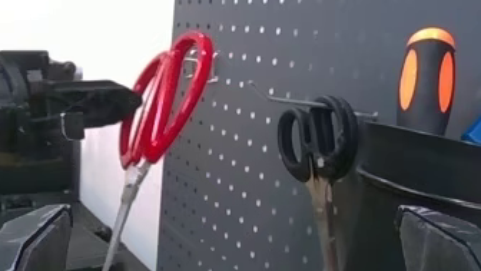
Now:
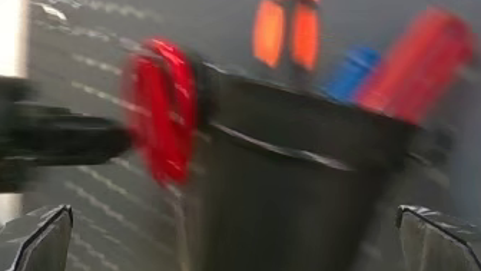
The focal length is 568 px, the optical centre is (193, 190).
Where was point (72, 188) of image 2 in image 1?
[208, 224]
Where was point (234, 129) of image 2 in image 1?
[370, 172]
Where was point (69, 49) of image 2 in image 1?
[209, 97]
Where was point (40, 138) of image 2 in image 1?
moved
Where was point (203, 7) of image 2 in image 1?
[339, 55]
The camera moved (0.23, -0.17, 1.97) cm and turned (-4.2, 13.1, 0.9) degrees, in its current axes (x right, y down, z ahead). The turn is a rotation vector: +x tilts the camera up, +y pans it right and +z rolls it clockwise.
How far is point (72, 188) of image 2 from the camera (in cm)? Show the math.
Match in image 1: (208, 224)
Lens distortion: small
Without the rotation = (208, 224) rotated by (4.2, -13.1, -0.9) degrees = (77, 183)
Shift in x = 77 - 72 = 5 px, too small to triangulate
Depth by eye ≈ 54.4 cm
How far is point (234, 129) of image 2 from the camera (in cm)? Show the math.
Match in image 1: (370, 172)
Lens distortion: small
Without the rotation = (370, 172) rotated by (4.2, -13.1, -0.9) degrees = (235, 130)
Shift in x = 235 - 234 = 1 px, too small to triangulate
Depth by eye ≈ 22.0 cm
